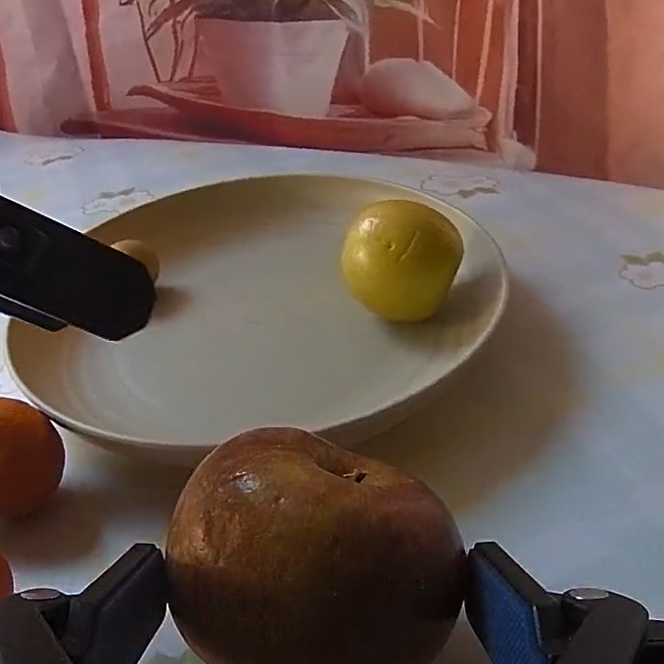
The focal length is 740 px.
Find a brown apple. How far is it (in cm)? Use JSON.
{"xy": [319, 568], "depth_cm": 11.6}
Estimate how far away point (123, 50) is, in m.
0.619
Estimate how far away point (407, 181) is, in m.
0.414
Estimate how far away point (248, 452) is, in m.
0.132
